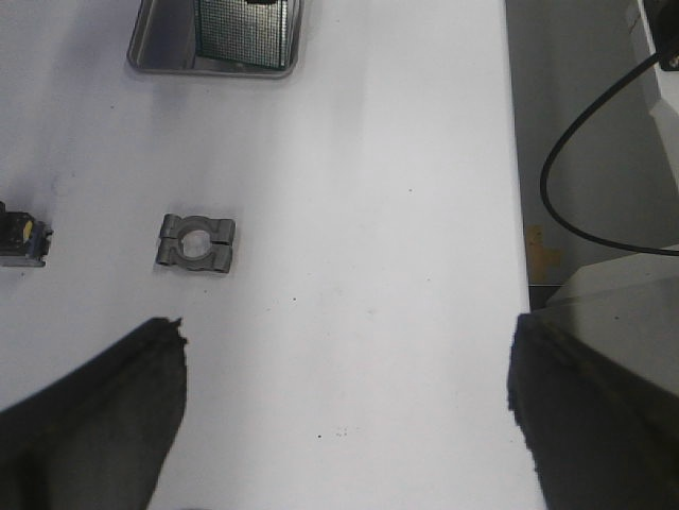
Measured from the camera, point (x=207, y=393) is 35 cm away.
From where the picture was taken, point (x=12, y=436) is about 7 cm away.
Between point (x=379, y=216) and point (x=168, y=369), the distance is 31 cm.
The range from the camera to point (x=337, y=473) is 33 cm.
